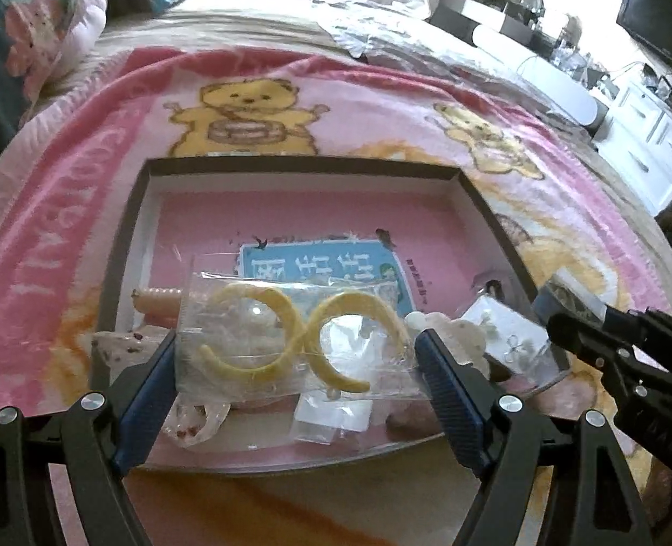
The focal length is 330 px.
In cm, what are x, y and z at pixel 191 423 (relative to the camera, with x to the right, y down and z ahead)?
(-6.5, 7.1, 13.3)

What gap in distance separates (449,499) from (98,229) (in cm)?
32.2

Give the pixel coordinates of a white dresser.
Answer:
(651,143)

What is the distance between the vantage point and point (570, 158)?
553 millimetres

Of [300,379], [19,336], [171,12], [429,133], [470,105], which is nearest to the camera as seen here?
[300,379]

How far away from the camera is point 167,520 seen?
0.400 feet

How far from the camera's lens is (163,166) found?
233mm

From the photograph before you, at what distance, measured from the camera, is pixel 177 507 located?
12.9 centimetres

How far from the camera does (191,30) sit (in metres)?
0.601

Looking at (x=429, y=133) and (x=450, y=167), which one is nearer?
(x=450, y=167)

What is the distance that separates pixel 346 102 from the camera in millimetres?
427

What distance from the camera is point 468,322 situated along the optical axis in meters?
0.202

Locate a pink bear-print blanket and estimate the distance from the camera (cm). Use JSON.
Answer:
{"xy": [246, 111], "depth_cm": 36.1}

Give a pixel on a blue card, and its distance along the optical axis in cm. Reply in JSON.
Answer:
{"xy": [322, 268], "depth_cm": 24.1}

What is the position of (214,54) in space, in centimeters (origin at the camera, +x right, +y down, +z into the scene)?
(-18.1, -33.6, 40.6)

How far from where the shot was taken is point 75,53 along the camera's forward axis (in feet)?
1.125

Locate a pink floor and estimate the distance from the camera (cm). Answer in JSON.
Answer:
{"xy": [300, 216], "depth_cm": 27.0}

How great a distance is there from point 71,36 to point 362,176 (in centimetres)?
51.6

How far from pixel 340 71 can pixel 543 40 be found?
2053mm

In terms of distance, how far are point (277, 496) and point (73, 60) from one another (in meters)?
0.680

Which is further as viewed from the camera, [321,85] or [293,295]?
[321,85]
